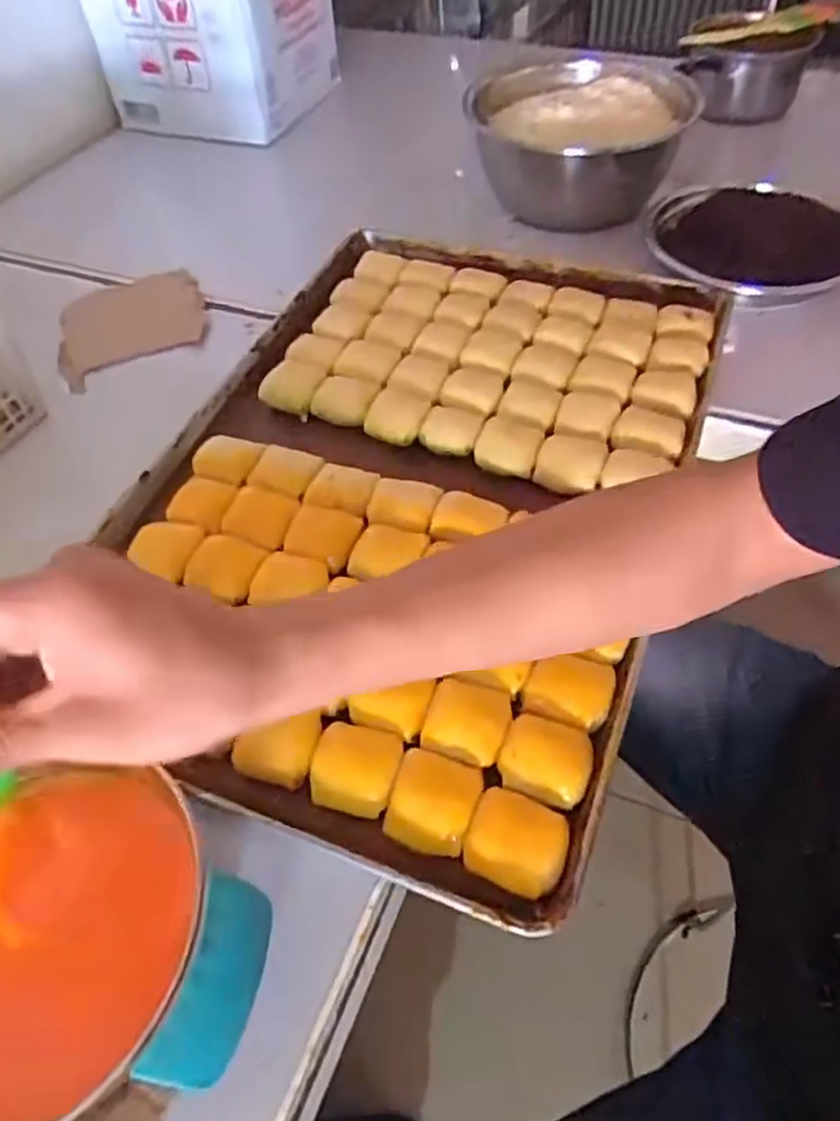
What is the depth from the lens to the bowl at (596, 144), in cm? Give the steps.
Edge pixels: (464, 108), (701, 108)
Physical size across the view ≈ 27.6 cm
Size in pixels = 701 - 464 = 237 px
Focal length ≈ 730 px
Depth = focal length · physical size / size in pixels = 730 · 27.6 / 237 = 85.0 cm
